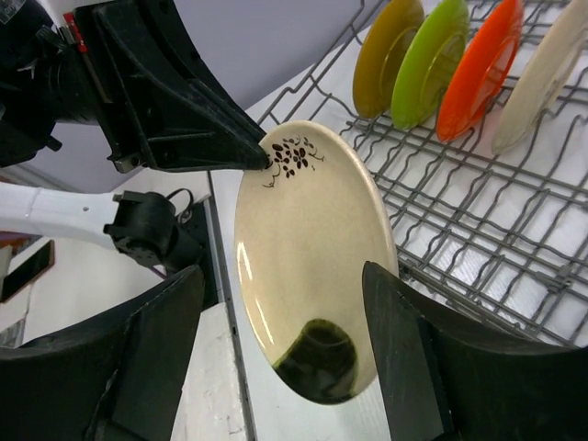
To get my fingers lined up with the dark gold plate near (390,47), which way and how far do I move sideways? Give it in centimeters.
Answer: right by 11.5
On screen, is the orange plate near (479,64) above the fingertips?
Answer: yes
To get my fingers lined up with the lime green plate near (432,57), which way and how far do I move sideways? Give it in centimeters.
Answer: right by 14.8
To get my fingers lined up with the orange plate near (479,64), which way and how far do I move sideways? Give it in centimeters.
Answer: right by 17.3
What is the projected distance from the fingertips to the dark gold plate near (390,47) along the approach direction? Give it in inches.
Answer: 13.2
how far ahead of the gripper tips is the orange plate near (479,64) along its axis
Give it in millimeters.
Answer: 237
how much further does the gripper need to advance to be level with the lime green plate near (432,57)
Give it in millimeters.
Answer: 289
